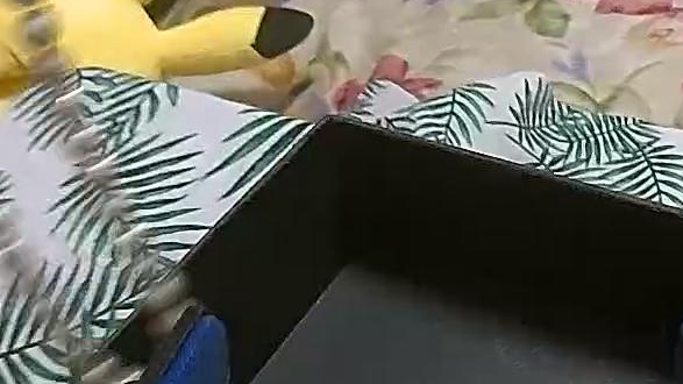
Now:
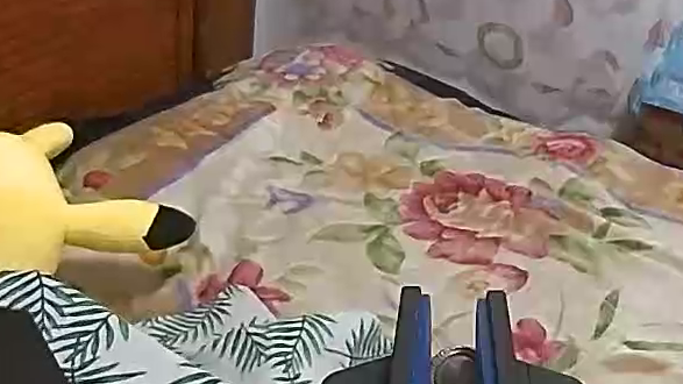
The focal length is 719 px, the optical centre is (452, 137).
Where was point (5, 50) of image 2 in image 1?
out of view
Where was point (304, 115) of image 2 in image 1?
out of view
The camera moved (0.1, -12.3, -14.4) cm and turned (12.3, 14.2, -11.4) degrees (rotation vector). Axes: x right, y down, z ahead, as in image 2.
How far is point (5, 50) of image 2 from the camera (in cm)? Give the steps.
Match in image 1: out of view, so can't triangulate
Depth by eye ≈ 96.4 cm
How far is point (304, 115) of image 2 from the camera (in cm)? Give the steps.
Match in image 1: out of view, so can't triangulate
Depth by eye ≈ 134.3 cm
